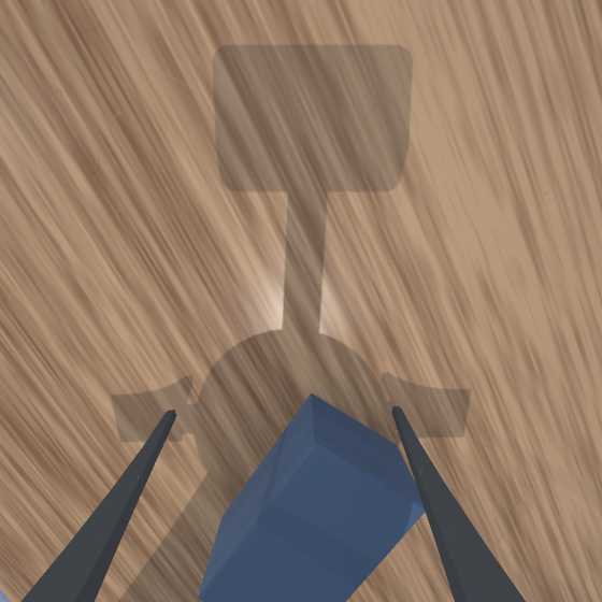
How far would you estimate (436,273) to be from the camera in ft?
0.46

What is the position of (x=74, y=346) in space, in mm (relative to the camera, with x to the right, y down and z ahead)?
(-126, 26, 149)

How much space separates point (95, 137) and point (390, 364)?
0.626 feet

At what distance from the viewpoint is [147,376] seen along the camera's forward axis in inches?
5.98

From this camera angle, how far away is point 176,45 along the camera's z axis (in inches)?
4.81

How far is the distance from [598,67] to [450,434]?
0.20m

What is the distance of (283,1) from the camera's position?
119 millimetres

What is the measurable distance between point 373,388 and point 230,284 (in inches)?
3.92

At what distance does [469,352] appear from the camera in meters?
0.15

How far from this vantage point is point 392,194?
0.438 feet

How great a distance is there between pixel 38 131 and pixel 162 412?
0.514ft

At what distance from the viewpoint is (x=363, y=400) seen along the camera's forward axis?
0.506ft

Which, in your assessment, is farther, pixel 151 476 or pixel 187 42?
pixel 151 476

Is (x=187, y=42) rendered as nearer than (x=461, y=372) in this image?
Yes

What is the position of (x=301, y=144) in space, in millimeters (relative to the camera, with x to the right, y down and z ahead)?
(0, -76, 130)

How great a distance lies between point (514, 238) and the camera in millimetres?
137
